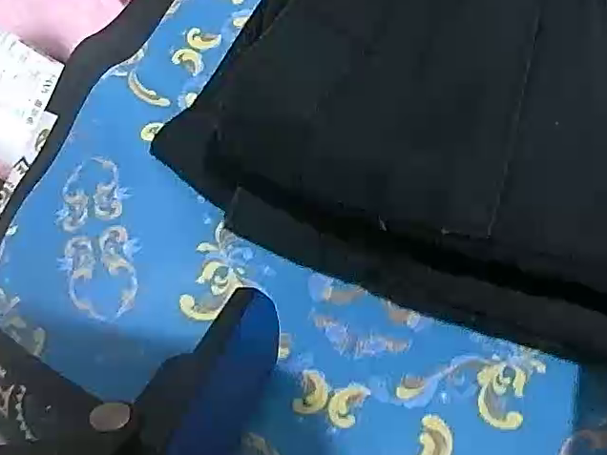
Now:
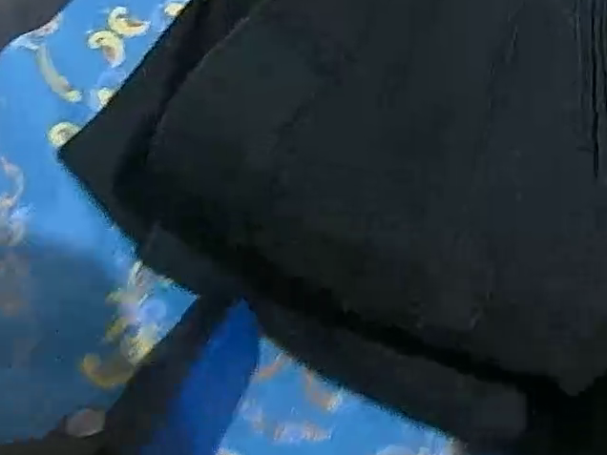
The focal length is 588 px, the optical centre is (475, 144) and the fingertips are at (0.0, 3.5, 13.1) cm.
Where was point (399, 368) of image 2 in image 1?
[460, 288]
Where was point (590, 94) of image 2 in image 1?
out of view
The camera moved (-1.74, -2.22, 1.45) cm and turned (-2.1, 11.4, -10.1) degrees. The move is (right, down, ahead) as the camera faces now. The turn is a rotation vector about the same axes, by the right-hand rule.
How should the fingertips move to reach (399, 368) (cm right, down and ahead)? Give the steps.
In image 1: (460, 288)
Lens distortion: too large to triangulate
Depth ≈ 11.1 cm
Right of the camera ≈ -1.5 cm
Down from the camera ≈ 4.5 cm
From the fingertips = (right, down, depth) − fingertips = (-1.5, 4.5, 11.1) − (0.0, 3.5, 13.1) = (-1.5, 1.0, -2.0) cm
Is that point where the fingertips would close? yes
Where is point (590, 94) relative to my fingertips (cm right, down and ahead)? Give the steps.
In image 1: out of view, so can't triangulate
Depth ≈ 15.8 cm
Right of the camera = (x − centre x) × depth ÷ focal length = (590 − 475) × 15.8 ÷ 588 = 3.1 cm
Down from the camera = (y − centre y) × depth ÷ focal length = (94 − 144) × 15.8 ÷ 588 = -1.3 cm
From the fingertips = (right, down, depth) − fingertips = (3.1, -1.3, 15.8) − (0.0, 3.5, 13.1) = (3.1, -4.8, 2.7) cm
Is that point where the fingertips would close? no
